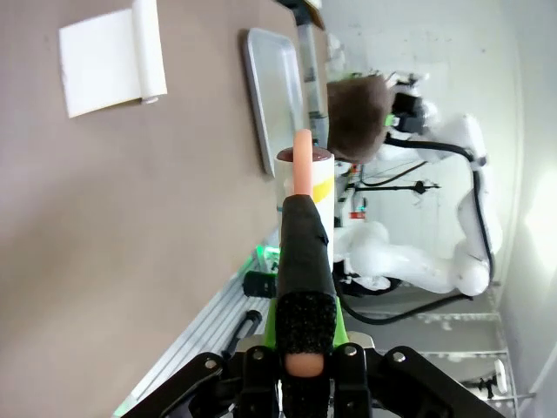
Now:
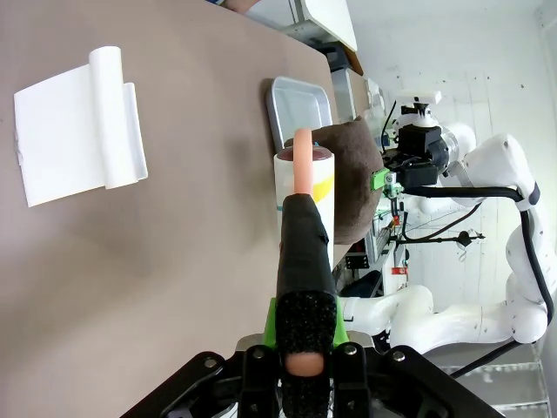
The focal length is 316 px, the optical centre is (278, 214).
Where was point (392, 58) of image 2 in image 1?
[355, 16]
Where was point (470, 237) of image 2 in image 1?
[425, 186]
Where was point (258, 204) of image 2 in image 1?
[236, 132]
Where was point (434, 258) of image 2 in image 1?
[390, 204]
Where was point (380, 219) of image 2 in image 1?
[339, 165]
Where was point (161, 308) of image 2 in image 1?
[164, 209]
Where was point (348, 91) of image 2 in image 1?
[310, 43]
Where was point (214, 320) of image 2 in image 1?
[204, 226]
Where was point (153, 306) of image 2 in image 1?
[159, 207]
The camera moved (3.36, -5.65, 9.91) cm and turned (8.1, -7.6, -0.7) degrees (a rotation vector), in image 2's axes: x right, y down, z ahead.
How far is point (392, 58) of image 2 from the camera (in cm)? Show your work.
In image 1: (355, 16)
Lens distortion: too large to triangulate
Depth ≈ 299.1 cm
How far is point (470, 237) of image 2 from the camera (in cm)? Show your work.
In image 1: (425, 186)
Lens distortion: too large to triangulate
Depth ≈ 204.1 cm
